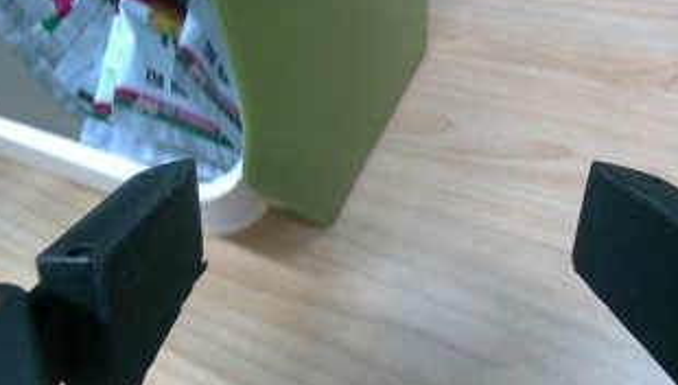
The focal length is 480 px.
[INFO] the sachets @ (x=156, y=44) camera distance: 6.8 inches.
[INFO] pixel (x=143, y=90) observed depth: 6.7 inches.
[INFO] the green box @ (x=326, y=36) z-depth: 5.9 inches.
